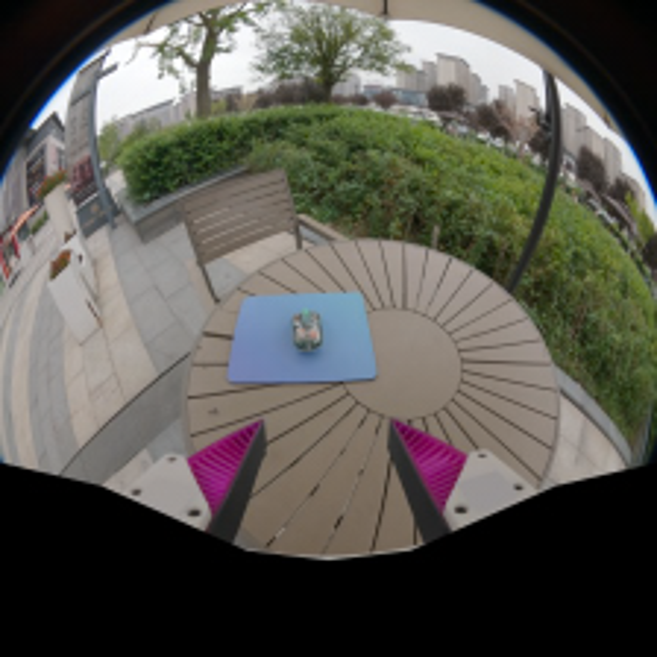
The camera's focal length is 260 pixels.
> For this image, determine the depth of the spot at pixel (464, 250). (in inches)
60.8 inches
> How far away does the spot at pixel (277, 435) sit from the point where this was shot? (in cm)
36.4 centimetres
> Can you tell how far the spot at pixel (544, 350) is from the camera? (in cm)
45.9 centimetres
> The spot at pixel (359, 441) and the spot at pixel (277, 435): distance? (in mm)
125 millimetres
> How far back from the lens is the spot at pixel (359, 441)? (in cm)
36.0 centimetres
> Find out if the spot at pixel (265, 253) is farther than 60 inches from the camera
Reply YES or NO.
YES
